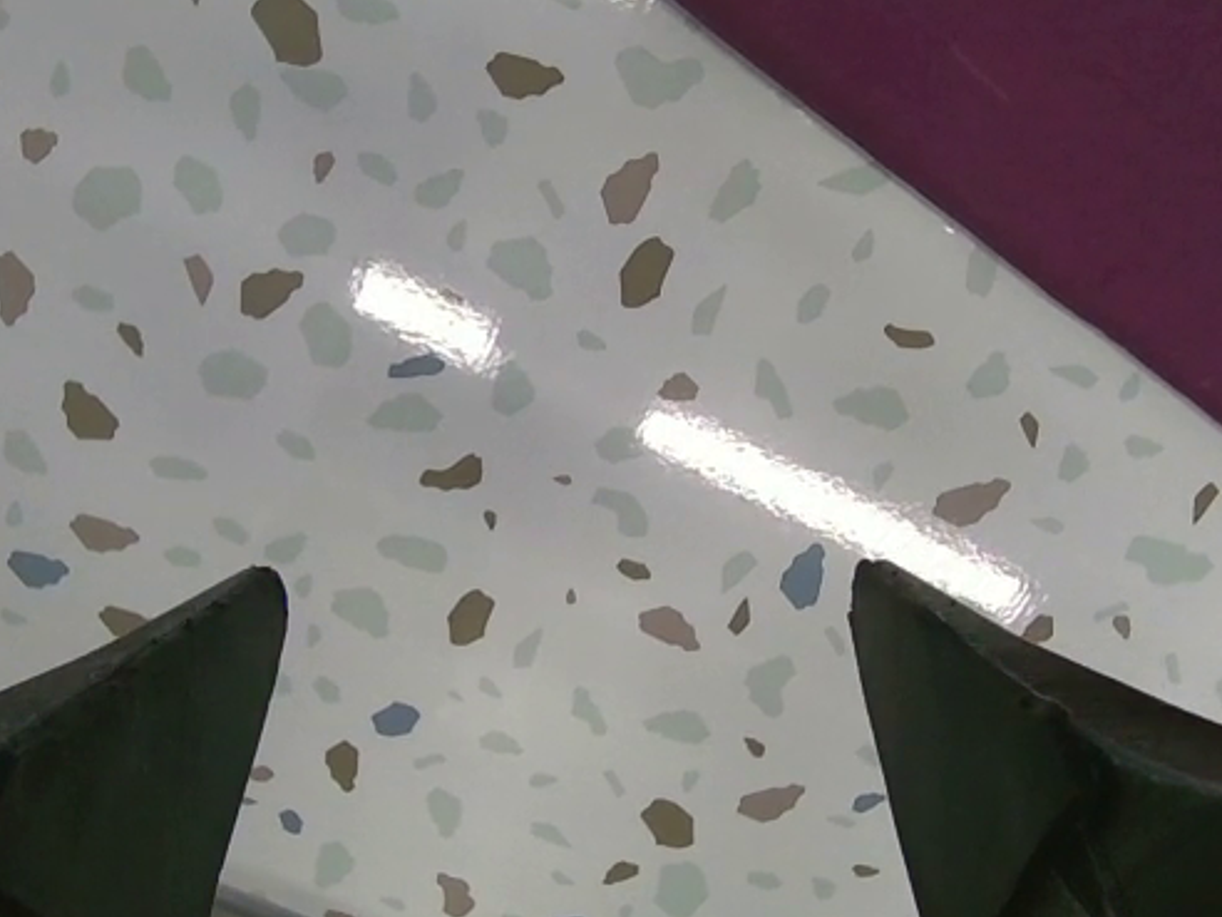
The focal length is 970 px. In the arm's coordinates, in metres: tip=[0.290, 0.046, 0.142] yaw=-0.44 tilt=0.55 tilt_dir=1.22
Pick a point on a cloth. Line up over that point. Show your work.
Cloth: pixel (1111, 33)
Where the gripper would land: (611, 369)
Gap right in the picture: about 0.125 m
Gap up in the picture: about 0.090 m
Picture right, in the arm's axes = (cos(yaw), sin(yaw)) = (cos(-0.44), sin(-0.44)) = (0.905, -0.426)
Picture up, in the arm's axes = (-sin(yaw), cos(yaw)) = (0.426, 0.905)
Move = gap right * picture right + gap up * picture up = 0.125 * (0.905, -0.426) + 0.090 * (0.426, 0.905) = (0.151, 0.028) m
Goal = tip + move = (0.290, 0.046) + (0.151, 0.028) = (0.441, 0.074) m
Distance to move = sqrt(0.151^2 + 0.028^2) = 0.154 m
Lined up already (within 0.02 m)? 0.154 >= 0.02, so no
